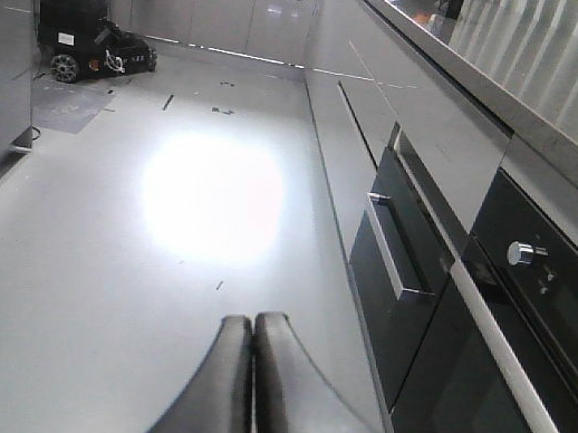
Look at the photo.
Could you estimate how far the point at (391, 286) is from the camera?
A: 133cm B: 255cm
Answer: A: 133cm
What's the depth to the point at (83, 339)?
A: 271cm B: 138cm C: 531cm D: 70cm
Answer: B: 138cm
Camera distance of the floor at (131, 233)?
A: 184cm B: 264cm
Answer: A: 184cm
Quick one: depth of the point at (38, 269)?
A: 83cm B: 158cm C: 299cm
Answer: B: 158cm
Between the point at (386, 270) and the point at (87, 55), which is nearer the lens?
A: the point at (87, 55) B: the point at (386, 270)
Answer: B: the point at (386, 270)
